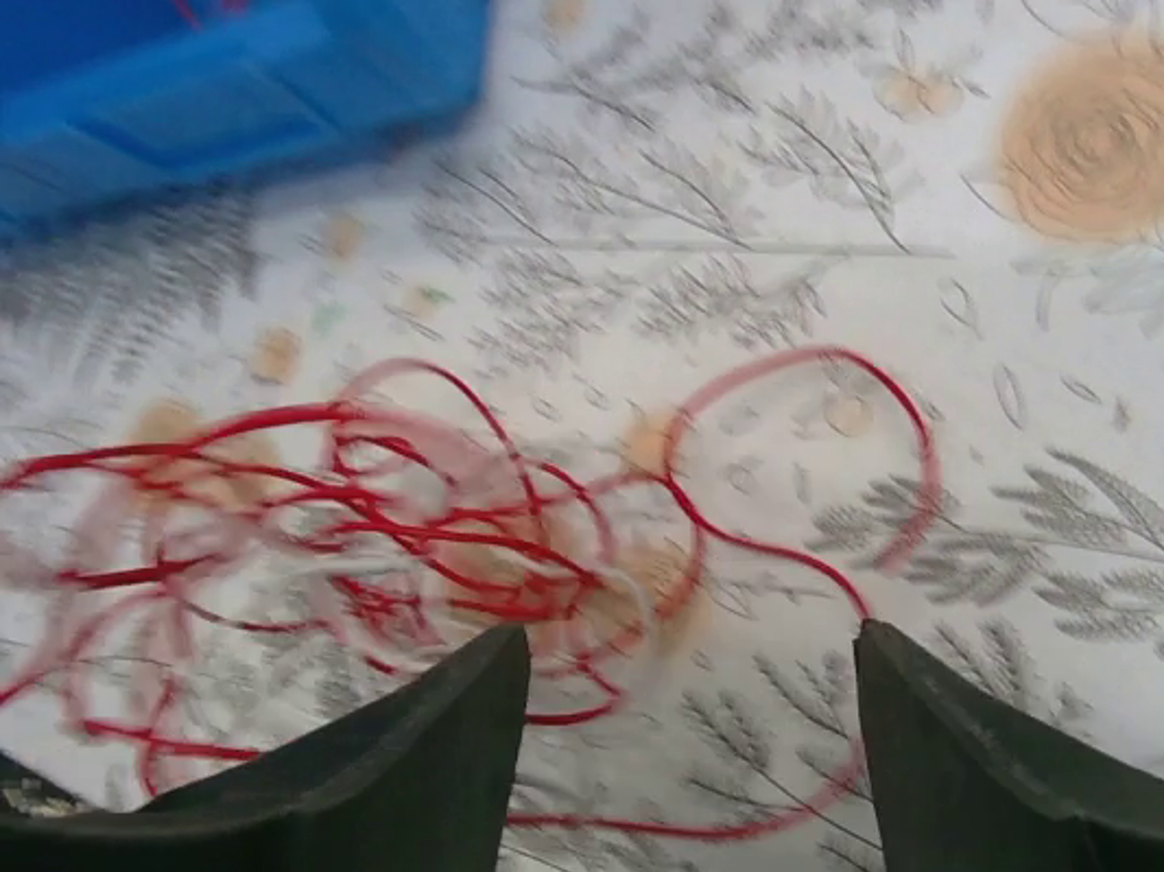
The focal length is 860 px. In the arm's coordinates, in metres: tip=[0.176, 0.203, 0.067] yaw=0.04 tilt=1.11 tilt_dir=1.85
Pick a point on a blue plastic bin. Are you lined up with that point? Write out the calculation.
Blue plastic bin: pixel (127, 99)
Going straight down, the gripper lands at: (787, 655)
Gap right in the picture ≈ -0.158 m
Gap up in the picture ≈ 0.144 m
Picture right, in the arm's axes = (cos(yaw), sin(yaw)) = (cos(0.04), sin(0.04)) = (0.999, 0.040)
Picture up, in the arm's axes = (-sin(yaw), cos(yaw)) = (-0.040, 0.999)
Move = gap right × picture right + gap up × picture up = -0.158 × (0.999, 0.040) + 0.144 × (-0.040, 0.999) = (-0.164, 0.138) m
Goal = tip + move = (0.176, 0.203) + (-0.164, 0.138) = (0.012, 0.341) m
Distance to move = √((-0.164)² + 0.138²) = 0.214 m
Lined up (within 0.02 m)? 0.214 ≥ 0.02, so no
